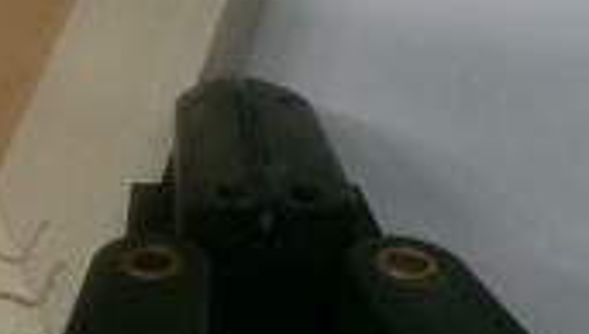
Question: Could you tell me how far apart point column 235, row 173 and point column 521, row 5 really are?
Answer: 6.7 centimeters

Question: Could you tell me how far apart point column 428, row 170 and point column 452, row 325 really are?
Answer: 5.0 centimeters

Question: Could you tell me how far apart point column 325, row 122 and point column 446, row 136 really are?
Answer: 1.8 centimeters

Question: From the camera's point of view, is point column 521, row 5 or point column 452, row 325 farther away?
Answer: Point column 521, row 5

